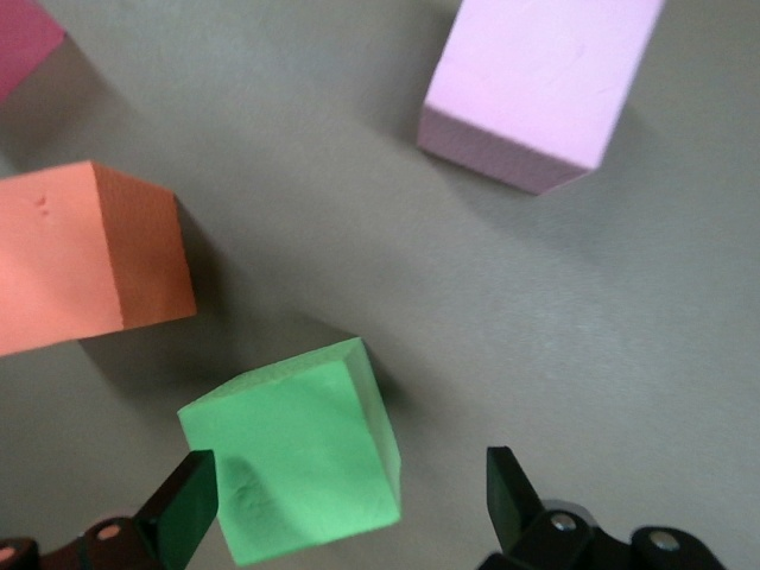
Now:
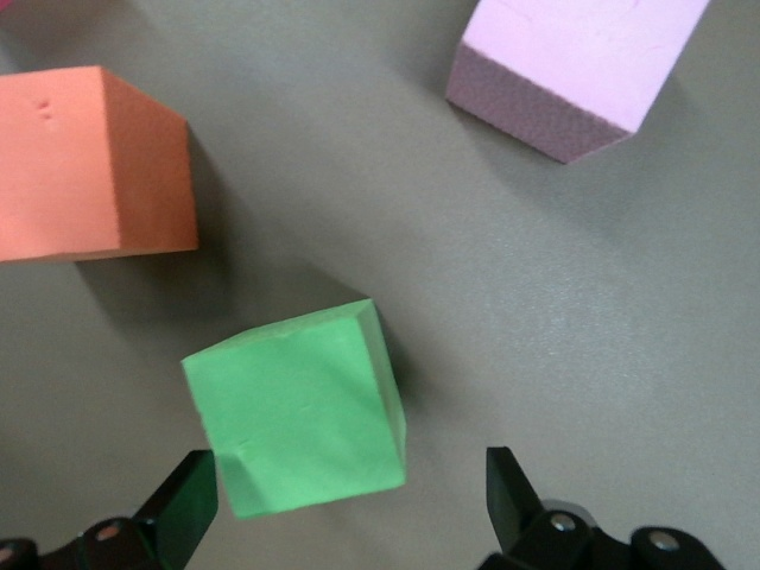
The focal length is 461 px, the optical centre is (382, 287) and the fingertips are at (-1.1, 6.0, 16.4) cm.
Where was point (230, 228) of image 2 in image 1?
[225, 289]
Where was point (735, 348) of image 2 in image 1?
[725, 351]
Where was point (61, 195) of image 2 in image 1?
[63, 285]
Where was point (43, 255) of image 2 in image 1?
[51, 344]
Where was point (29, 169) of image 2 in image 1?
[31, 263]
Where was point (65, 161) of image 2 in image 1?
[65, 252]
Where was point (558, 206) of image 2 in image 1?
[537, 235]
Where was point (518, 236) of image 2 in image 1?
[502, 268]
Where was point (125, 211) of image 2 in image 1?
[125, 293]
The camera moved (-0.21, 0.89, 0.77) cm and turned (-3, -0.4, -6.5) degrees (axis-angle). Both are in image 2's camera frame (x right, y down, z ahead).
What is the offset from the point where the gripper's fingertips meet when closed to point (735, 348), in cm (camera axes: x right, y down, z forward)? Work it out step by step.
In image 1: (725, 351)
Lens distortion: small
Corrected for the turn = (725, 351) rotated by (3, 0.4, 6.5) degrees = (719, 365)
Shift in y = 365 − 348 = 17 px
Pixels from centre = 365 − 287 = 78 px
Depth = (focal length × move down − pixels from centre × move ahead) ÷ shift = (461 × 0.89 − 78 × 0.77) ÷ 17 = (410.29 − 60.06) ÷ 17 = 350.23 ÷ 17 = 20.6 cm
Right of the camera ≈ 16.0 cm
Down from the camera ≈ 2.8 cm
From the fingertips = (right, down, depth) − fingertips = (16.0, 2.8, 20.6) − (-1.1, 6.0, 16.4) = (17.1, -3.2, 4.2) cm
If I closed now, would that point be between the fingertips? no
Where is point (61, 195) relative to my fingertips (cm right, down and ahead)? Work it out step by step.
In image 1: (63, 285)
Lens distortion: small
Corrected for the turn = (63, 285) rotated by (3, 0.4, 6.5) degrees = (70, 225)
Shift in y = 225 − 195 = 30 px
Pixels from centre = 225 − 287 = -62 px
Depth = (focal length × move down − pixels from centre × move ahead) ÷ shift = (461 × 0.89 − (-62) × 0.77) ÷ 30 = (410.29 − (-47.74)) ÷ 30 = 458.03 ÷ 30 = 15.3 cm
Right of the camera ≈ -10.8 cm
Down from the camera ≈ -3.1 cm
From the fingertips = (right, down, depth) − fingertips = (-10.8, -3.1, 15.3) − (-1.1, 6.0, 16.4) = (-9.7, -9.1, -1.1) cm
If I closed now, would that point be between the fingertips? no
